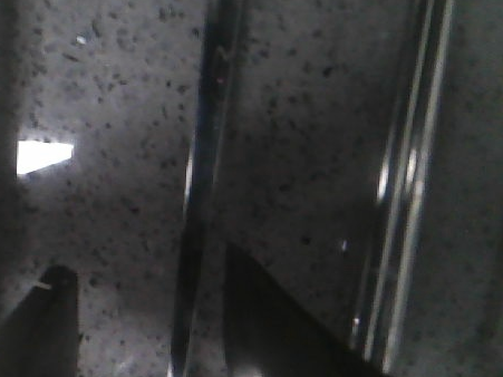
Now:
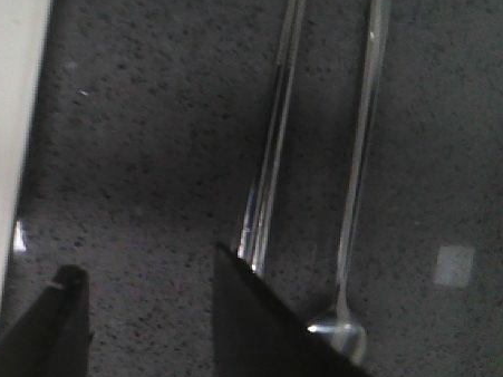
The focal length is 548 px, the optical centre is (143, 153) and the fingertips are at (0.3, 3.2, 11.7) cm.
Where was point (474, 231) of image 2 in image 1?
out of view
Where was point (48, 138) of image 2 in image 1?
[32, 118]
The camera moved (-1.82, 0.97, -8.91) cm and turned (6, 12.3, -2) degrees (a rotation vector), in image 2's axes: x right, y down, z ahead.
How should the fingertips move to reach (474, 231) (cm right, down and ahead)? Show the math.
Match in image 1: out of view, so can't triangulate
Estimated depth ≈ 24.7 cm
Right of the camera ≈ 14.7 cm
Down from the camera ≈ 3.5 cm
Offset = (right, down, depth) - fingertips = (14.7, 3.5, 24.7) - (0.3, 3.2, 11.7) = (14.4, 0.3, 13.0) cm
Would closing now pinch that exact spot? no
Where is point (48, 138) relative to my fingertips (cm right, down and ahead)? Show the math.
Match in image 1: (32, 118)
Lens distortion: small
Corrected for the turn = (32, 118) rotated by (-6, -12.3, 2) degrees = (-98, 169)
Disparity in x = -98 - 48 = -146 px
Pixels from centre = -98 - 143 = -241 px
Depth = (focal length · move right - pixels from centre · move ahead) / disparity = (548 · (-1.82) - (-241) · (-8.91)) / (-146) = (-997.36 - 2147.31) / (-146) = -3144.67 / (-146) = 21.5 cm
Right of the camera = (x - centre x) · depth / focal length = (48 - 143) · 21.5 / 548 = -3.7 cm
Down from the camera = (y - centre y) · depth / focal length = (138 - 153) · 21.5 / 548 = -0.6 cm
Offset = (right, down, depth) - fingertips = (-3.7, -0.6, 21.5) - (0.3, 3.2, 11.7) = (-4.0, -3.8, 9.8) cm
Would closing now pinch that exact spot? no
